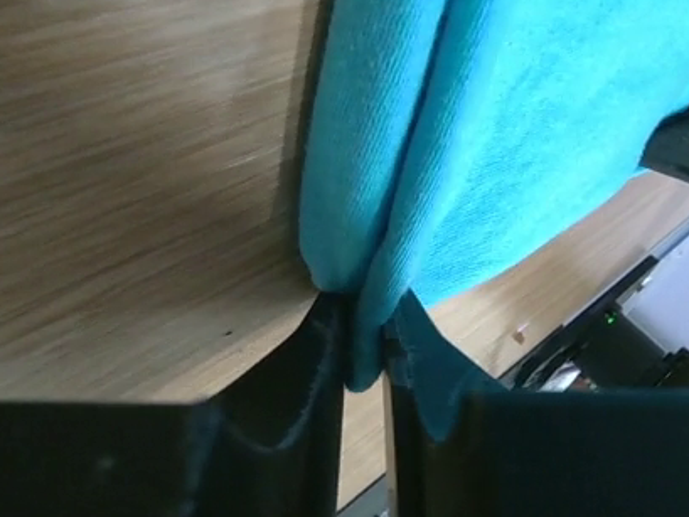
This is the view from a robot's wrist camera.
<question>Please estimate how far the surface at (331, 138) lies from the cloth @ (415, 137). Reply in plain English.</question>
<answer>The distance separating the surface at (331, 138) and the cloth @ (415, 137) is roughly 0.6 inches.</answer>
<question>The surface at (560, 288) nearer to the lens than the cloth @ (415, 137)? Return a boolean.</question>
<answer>False</answer>
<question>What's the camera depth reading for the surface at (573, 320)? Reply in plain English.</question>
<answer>The distance between the camera and the surface at (573, 320) comes out to 21.2 inches.</answer>
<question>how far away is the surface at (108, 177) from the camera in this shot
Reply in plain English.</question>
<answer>Measured from the camera, the surface at (108, 177) is 3.2 inches away.</answer>
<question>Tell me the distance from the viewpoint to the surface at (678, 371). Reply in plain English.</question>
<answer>The surface at (678, 371) is at a depth of 20.7 inches.</answer>
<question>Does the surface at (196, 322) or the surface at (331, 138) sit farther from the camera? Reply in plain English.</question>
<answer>Of the two, the surface at (196, 322) and the surface at (331, 138), the farther is the surface at (196, 322).</answer>
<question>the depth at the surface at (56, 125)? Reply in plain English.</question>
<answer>Relative to the camera, the surface at (56, 125) sits at a depth of 2.7 inches.</answer>
